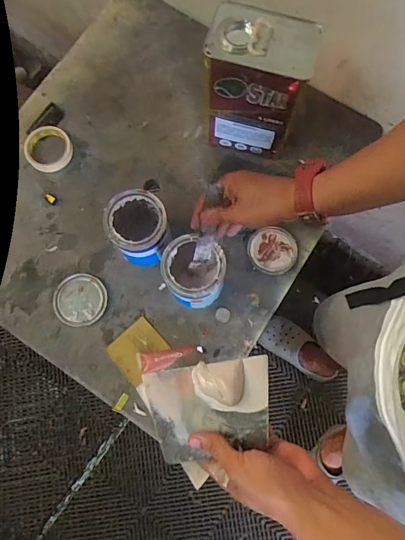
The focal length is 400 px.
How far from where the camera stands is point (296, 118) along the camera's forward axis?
86.5 cm

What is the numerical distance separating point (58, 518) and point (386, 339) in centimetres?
121.1

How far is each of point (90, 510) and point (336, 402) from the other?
2.771 ft

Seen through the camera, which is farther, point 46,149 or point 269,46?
point 46,149

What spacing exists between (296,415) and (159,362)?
76.0 centimetres

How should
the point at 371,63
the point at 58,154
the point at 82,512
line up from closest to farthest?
the point at 371,63
the point at 58,154
the point at 82,512

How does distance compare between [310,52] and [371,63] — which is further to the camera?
[371,63]

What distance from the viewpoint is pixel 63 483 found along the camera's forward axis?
126.2cm

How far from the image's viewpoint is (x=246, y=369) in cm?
44.3

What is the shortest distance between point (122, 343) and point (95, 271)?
0.494ft

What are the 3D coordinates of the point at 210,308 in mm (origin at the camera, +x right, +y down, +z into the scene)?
(15, 74, 761)

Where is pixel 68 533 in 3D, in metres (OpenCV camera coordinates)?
(-0.413, 0.814, 1.229)

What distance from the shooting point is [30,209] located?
80.9cm

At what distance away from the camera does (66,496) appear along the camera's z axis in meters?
1.250

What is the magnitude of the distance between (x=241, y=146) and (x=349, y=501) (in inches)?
25.42

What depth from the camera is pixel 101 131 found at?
85.2 cm

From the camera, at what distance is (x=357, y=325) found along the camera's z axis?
2.089 ft

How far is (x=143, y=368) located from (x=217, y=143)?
0.470 m

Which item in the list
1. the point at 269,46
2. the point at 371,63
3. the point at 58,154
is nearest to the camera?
the point at 269,46

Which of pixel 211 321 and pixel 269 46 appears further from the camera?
pixel 211 321

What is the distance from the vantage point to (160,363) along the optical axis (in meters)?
0.718

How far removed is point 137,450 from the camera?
4.240 feet

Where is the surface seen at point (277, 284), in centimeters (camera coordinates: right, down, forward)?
(14.4, 2.7, 77.1)
